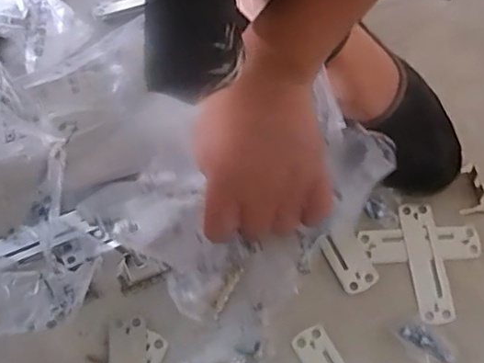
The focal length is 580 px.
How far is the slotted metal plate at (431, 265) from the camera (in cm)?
44.8
